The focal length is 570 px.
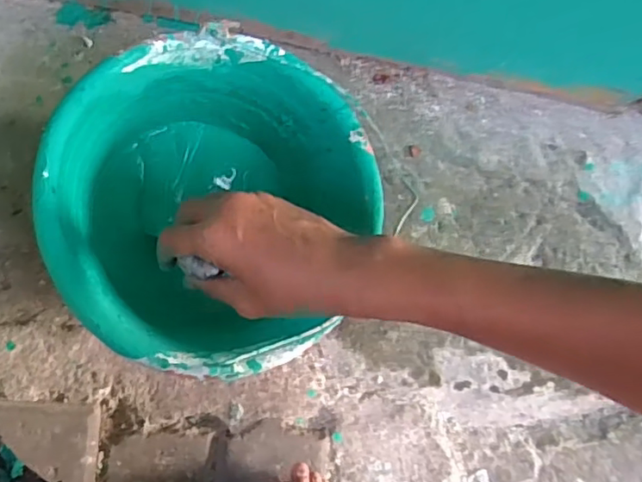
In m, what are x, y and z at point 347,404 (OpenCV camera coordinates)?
(0.021, 0.155, 0.555)

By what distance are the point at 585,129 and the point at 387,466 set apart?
40.7 cm

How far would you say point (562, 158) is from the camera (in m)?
0.67

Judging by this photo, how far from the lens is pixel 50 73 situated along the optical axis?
50.5 centimetres

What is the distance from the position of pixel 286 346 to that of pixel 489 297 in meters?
0.14

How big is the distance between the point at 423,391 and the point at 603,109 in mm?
351

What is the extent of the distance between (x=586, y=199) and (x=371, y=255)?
42.5cm

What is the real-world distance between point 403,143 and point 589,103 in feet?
0.64

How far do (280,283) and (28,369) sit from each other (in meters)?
0.28

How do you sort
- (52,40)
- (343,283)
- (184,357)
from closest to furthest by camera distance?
(343,283) < (184,357) < (52,40)

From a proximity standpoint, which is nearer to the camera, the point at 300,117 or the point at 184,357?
the point at 184,357

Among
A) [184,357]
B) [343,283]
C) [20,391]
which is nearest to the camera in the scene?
[343,283]

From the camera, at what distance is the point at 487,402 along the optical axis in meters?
0.62

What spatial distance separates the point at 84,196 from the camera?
0.42 m

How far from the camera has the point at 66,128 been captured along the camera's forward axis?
1.191 feet

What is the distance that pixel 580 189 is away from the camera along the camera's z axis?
666mm

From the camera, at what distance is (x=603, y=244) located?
662mm

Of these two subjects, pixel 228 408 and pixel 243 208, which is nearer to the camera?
pixel 243 208

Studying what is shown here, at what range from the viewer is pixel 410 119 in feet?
2.04

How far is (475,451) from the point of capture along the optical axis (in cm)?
61.3

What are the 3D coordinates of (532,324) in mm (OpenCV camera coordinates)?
(103, 43, 320)

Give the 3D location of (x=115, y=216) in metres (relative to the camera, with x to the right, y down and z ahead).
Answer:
(-0.173, -0.021, 0.454)

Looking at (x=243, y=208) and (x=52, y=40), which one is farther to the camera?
(x=52, y=40)
